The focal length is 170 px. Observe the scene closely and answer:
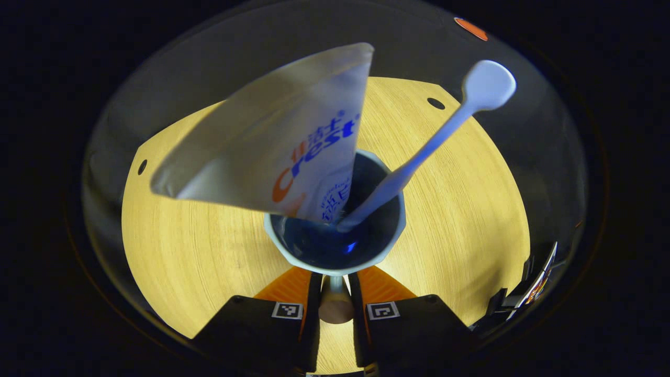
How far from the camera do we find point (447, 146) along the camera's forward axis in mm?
309

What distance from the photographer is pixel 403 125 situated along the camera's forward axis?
315 millimetres

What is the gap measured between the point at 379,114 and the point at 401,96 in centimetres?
12.8

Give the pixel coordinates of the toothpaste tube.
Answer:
(282, 141)

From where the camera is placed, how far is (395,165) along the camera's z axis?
0.286 m

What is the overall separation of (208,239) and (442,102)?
27.34 inches

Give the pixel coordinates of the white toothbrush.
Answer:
(445,126)

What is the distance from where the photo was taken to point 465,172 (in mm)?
292

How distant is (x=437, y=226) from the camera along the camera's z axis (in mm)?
254

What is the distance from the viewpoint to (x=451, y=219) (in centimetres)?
25.8

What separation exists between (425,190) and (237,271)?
36.0 centimetres

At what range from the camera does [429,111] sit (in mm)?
338

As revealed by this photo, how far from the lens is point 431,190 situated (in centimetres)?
27.5

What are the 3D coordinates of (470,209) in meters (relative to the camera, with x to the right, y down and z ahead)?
(0.289, 0.042, 0.265)

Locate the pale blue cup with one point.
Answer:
(332, 234)

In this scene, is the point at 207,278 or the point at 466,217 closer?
the point at 207,278

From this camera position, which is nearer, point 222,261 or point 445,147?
point 222,261

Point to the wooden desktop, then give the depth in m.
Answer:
(198, 235), 0.220 m

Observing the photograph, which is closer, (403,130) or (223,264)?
(223,264)

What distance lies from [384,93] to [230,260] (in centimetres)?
52.2

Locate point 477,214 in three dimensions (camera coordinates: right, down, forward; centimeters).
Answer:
(31.0, 5.6, 26.1)
